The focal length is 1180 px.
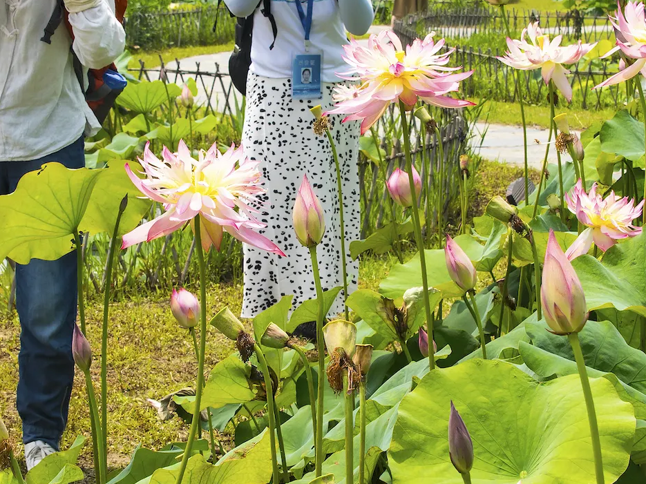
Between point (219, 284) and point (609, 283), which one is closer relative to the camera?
point (609, 283)

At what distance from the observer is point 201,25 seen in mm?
11848

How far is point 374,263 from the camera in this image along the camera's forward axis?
4.34 m

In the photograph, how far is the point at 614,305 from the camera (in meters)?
1.56

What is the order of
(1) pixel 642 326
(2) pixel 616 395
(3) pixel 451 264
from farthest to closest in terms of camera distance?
(1) pixel 642 326 → (3) pixel 451 264 → (2) pixel 616 395

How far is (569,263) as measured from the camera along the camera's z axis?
0.99 meters

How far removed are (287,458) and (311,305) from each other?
1.30 ft

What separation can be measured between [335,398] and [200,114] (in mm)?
4044

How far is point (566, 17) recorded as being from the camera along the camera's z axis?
7.44 m

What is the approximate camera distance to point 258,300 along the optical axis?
336 centimetres

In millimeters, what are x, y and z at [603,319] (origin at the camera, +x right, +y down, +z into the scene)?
(463, 127, 1946)

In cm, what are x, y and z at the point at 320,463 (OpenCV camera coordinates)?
(0, 27, 142)

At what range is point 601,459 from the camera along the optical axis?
1.07 metres

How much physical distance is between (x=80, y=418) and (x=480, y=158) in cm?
278

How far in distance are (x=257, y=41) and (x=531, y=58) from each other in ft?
4.64

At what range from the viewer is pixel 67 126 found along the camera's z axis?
2590 millimetres

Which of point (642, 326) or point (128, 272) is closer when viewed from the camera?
point (642, 326)

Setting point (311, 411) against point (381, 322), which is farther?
point (381, 322)

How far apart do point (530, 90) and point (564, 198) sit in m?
6.21

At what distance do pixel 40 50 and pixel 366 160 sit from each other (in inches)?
70.6

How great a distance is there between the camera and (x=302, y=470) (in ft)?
5.87

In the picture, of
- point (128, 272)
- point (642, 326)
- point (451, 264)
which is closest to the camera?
point (451, 264)

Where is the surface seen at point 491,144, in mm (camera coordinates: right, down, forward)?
(959, -554, 6696)
